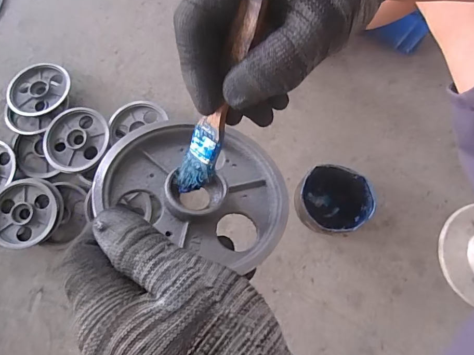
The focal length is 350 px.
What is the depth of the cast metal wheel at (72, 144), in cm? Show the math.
Edge pixels: (76, 107), (76, 173)
Physical size ≈ 12.9 cm
Apparent size = 173 - 107 = 66 px
Depth = focal length × physical size / apparent size = 350 × 12.9 / 66 = 68.4 cm
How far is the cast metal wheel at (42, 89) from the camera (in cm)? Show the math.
Edge pixels: (6, 89), (70, 89)
Physical size ≈ 13.2 cm
Apparent size = 70 - 6 = 64 px
Depth = focal length × physical size / apparent size = 350 × 13.2 / 64 = 72.2 cm
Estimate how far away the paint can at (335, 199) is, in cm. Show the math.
Edge pixels: (295, 199), (376, 199)
Physical size ≈ 15.2 cm
Apparent size = 376 - 295 = 81 px
Depth = focal length × physical size / apparent size = 350 × 15.2 / 81 = 65.7 cm
